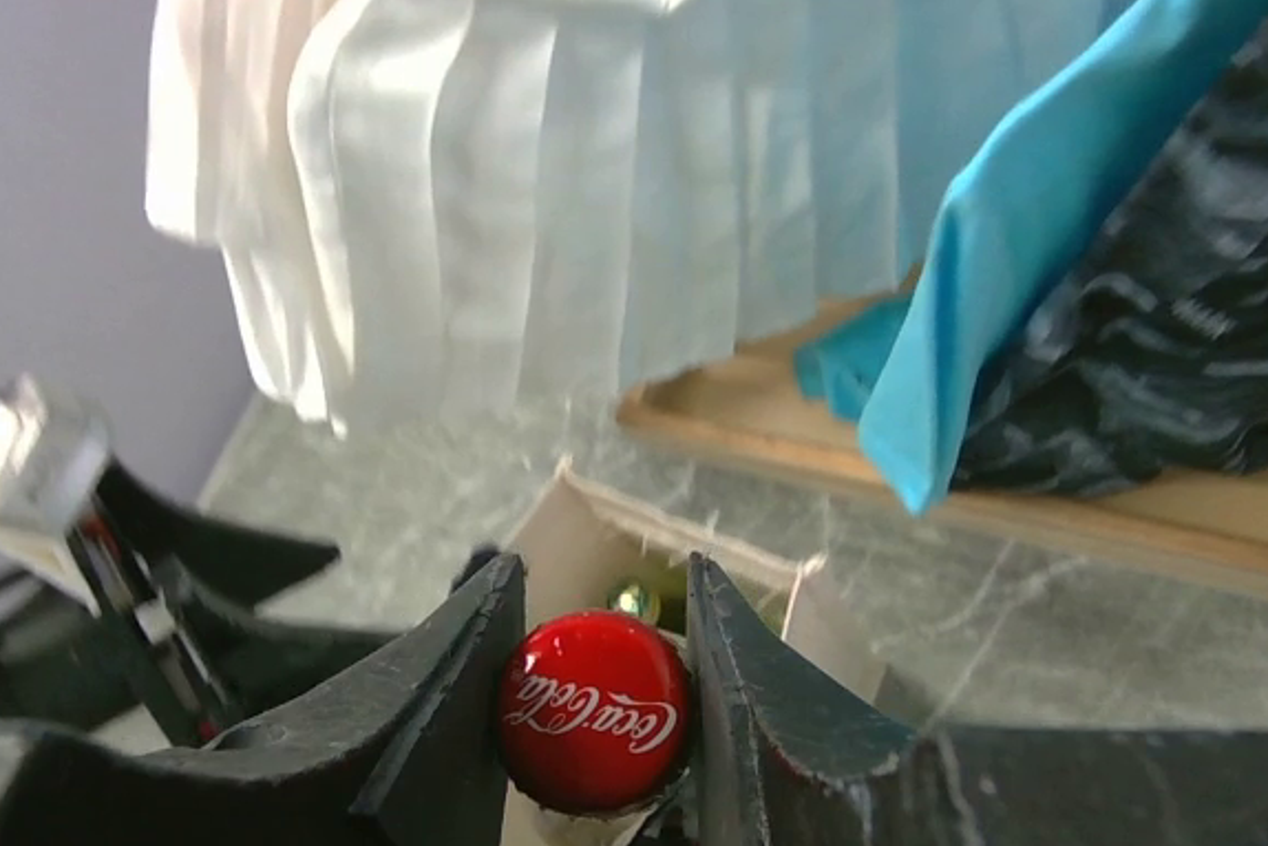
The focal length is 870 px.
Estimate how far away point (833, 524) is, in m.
0.647
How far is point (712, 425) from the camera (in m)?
0.704
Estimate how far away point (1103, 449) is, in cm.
48.7
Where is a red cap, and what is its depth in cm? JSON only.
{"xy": [595, 694], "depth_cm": 11.3}
